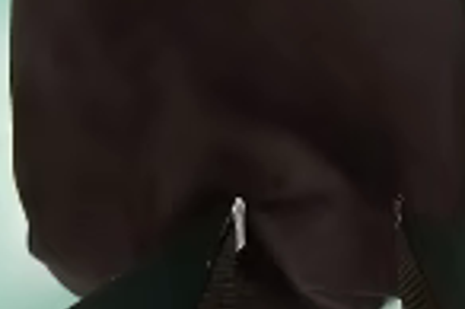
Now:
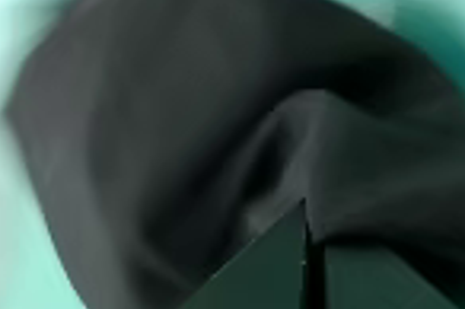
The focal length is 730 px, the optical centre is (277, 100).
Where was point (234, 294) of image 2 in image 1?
on the gripper
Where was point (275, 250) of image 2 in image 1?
on the gripper
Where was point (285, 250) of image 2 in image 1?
on the gripper
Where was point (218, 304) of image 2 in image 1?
on the gripper
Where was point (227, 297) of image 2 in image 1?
on the gripper
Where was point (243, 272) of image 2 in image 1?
on the gripper
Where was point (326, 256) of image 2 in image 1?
on the gripper
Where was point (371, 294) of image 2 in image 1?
on the gripper
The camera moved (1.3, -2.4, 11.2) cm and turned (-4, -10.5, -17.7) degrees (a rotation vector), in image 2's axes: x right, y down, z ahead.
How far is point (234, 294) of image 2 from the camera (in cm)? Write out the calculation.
Same point in image 1: it moves with the camera, so can't triangulate
Estimated depth ≈ 11.6 cm
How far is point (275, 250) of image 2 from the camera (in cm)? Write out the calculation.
Same point in image 1: it moves with the camera, so can't triangulate
Estimated depth ≈ 13.6 cm
